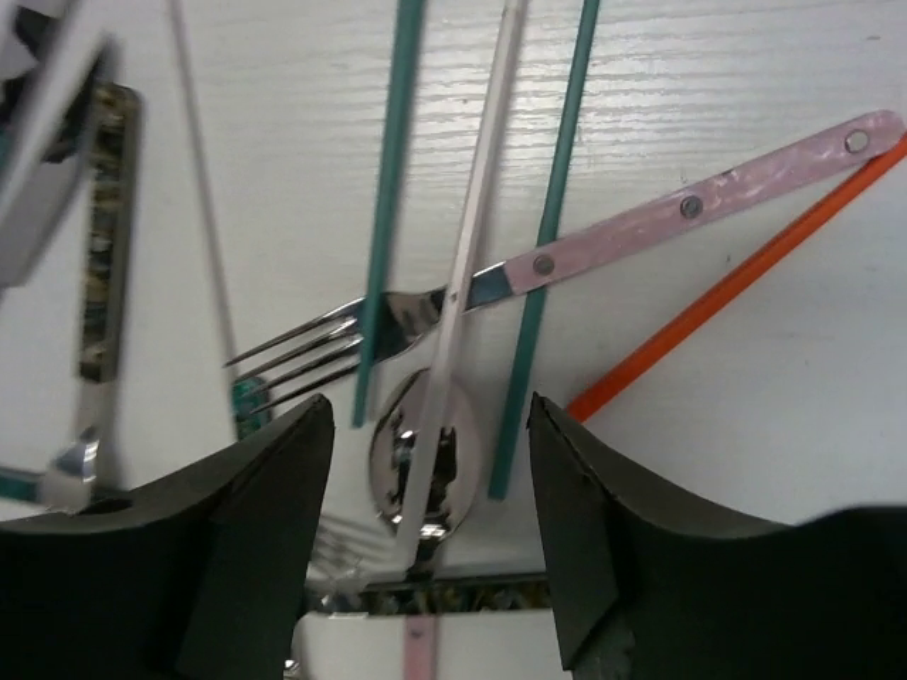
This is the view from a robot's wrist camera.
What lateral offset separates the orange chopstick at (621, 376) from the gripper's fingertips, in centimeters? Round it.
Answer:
right by 6 cm
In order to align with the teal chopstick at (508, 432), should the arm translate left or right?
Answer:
right
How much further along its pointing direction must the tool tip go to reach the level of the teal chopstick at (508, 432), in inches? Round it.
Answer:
about 1 in
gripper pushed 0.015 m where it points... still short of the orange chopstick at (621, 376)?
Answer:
yes
